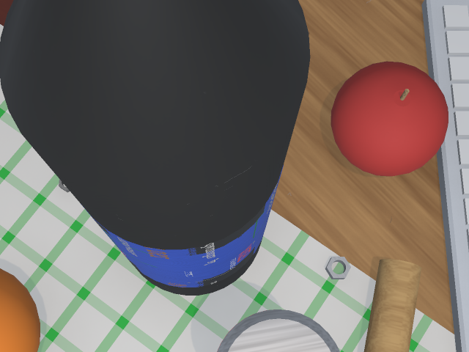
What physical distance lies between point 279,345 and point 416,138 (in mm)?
164

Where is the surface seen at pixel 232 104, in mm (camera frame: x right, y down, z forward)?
(0, -17, 161)

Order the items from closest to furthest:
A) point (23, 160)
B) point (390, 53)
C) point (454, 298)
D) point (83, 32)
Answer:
1. point (83, 32)
2. point (454, 298)
3. point (23, 160)
4. point (390, 53)

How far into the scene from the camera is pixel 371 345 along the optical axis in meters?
0.370

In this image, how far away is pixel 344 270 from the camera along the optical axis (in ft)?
1.319

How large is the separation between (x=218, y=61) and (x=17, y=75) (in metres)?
0.055

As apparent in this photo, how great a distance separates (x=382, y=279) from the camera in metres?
0.381

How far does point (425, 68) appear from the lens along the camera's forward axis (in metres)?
0.444

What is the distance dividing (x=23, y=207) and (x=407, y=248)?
24.1 centimetres

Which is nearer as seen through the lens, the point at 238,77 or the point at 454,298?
the point at 238,77

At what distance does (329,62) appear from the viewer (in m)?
0.445

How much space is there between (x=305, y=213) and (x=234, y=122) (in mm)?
257

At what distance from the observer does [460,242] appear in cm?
39.6

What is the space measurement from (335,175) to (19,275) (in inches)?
8.09

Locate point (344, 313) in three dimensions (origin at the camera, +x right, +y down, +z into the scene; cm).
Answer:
(6.6, 8.3, 39.5)

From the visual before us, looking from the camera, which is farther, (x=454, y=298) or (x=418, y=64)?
(x=418, y=64)

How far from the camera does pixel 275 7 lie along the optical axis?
0.547 feet

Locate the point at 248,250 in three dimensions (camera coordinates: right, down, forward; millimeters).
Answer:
(7, 36, 322)

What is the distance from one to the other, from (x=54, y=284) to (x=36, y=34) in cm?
27.1

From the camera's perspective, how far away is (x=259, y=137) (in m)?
0.173

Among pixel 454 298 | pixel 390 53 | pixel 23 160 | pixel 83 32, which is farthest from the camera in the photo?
pixel 390 53

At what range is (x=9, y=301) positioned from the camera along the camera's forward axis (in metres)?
0.337

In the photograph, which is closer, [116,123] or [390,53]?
[116,123]
